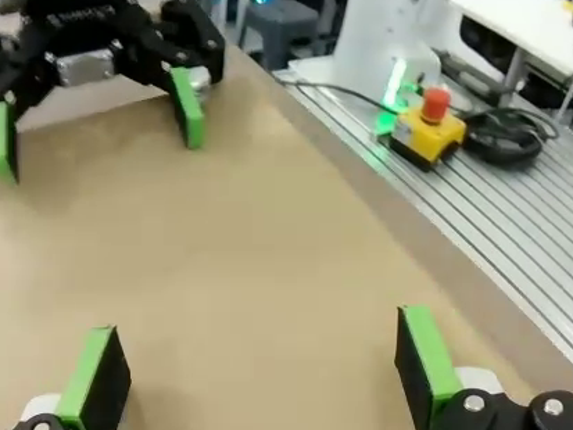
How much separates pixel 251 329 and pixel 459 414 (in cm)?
9.2

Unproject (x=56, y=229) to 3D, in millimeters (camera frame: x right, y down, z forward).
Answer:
(-98, 7, 199)

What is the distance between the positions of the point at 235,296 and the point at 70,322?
62 millimetres

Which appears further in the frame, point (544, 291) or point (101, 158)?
point (544, 291)

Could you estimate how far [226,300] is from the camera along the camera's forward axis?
181 mm

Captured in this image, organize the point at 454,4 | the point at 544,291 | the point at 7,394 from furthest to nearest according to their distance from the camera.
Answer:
the point at 454,4
the point at 544,291
the point at 7,394

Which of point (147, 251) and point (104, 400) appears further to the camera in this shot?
point (147, 251)

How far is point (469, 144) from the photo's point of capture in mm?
720

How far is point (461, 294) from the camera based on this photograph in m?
0.329

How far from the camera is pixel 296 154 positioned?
0.800ft

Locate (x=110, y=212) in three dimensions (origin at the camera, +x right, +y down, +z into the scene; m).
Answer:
(-0.076, 0.000, 0.209)

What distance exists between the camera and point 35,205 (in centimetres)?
20.9

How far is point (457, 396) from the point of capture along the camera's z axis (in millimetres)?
101

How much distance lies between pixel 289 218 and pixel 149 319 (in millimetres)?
74

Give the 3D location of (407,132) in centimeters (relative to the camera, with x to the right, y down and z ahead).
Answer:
(16.5, -11.0, 66.4)

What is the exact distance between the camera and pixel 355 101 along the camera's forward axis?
0.763 metres

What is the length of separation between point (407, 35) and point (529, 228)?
1.071ft

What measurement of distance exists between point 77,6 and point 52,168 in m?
0.099

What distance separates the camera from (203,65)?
25.1 centimetres

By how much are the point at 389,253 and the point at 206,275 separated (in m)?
0.075

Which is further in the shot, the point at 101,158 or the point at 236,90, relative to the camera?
the point at 236,90

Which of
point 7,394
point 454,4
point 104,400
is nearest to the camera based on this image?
point 104,400

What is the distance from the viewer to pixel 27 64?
0.747ft
